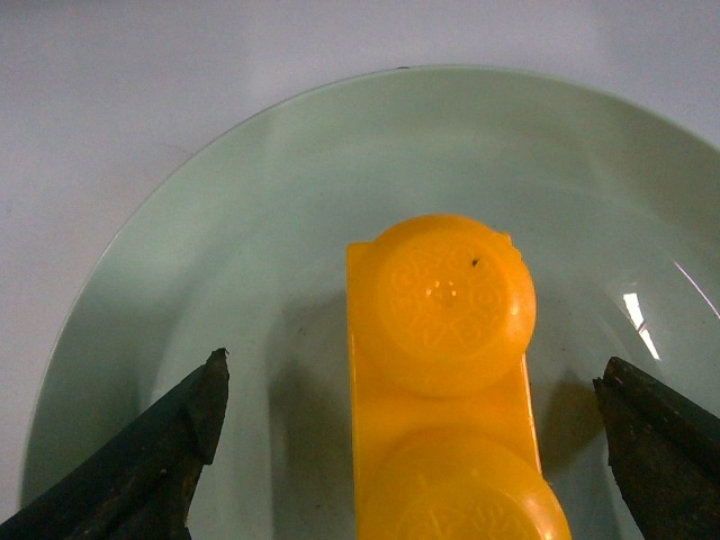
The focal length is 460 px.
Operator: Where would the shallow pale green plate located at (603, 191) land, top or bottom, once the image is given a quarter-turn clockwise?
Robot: bottom
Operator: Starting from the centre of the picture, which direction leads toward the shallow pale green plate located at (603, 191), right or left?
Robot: right
